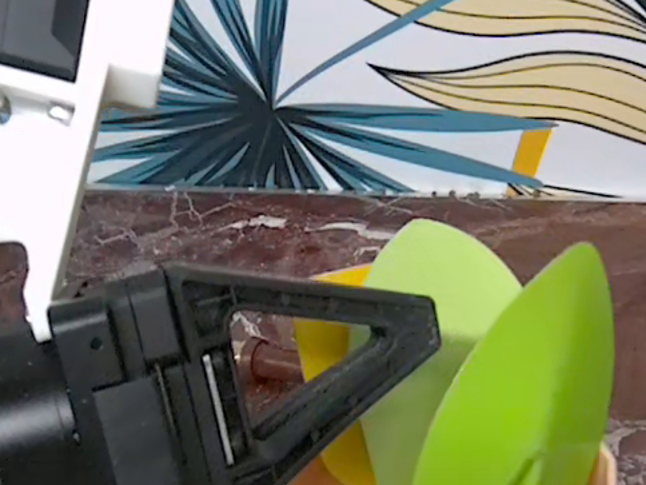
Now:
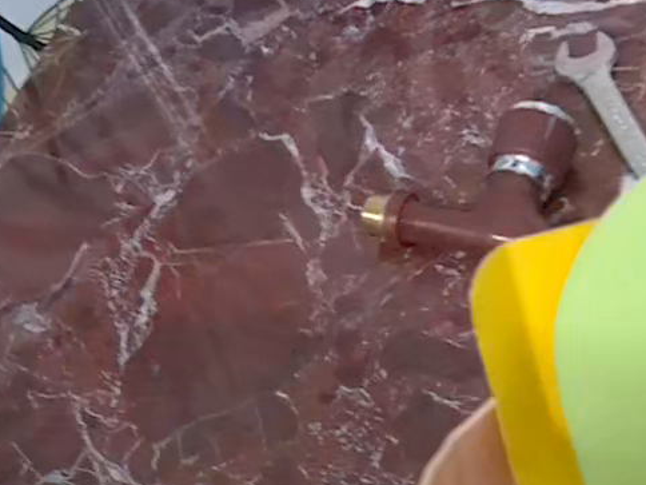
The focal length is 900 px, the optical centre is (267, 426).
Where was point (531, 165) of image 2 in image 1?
hidden
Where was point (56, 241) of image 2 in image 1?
out of view
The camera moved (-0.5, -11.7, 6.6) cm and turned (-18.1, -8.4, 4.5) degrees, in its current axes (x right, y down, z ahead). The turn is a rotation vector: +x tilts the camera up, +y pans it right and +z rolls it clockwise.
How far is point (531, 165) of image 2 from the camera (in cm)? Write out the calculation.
Same point in image 1: hidden, so can't triangulate
Estimated depth ≈ 41.6 cm
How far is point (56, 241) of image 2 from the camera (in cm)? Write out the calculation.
Same point in image 1: out of view, so can't triangulate
Estimated depth ≈ 58.6 cm
